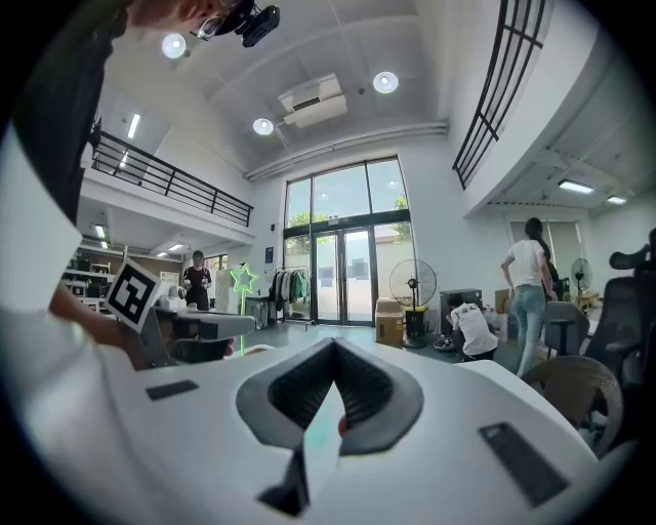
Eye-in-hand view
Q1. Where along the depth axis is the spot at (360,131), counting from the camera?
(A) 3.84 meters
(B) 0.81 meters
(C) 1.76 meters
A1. A

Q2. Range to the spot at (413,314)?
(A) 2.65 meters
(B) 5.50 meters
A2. A

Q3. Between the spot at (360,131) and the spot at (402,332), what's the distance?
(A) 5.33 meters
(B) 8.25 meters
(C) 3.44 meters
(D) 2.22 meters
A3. A

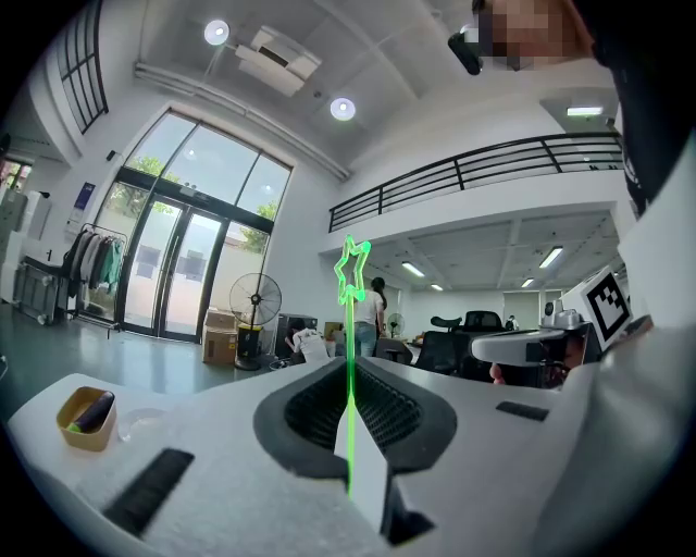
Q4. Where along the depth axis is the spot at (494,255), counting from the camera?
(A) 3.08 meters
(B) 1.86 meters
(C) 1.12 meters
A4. A

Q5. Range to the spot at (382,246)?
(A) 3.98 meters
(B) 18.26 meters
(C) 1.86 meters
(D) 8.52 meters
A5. A

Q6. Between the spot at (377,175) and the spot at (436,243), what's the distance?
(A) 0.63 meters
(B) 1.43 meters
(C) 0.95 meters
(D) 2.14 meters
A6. D

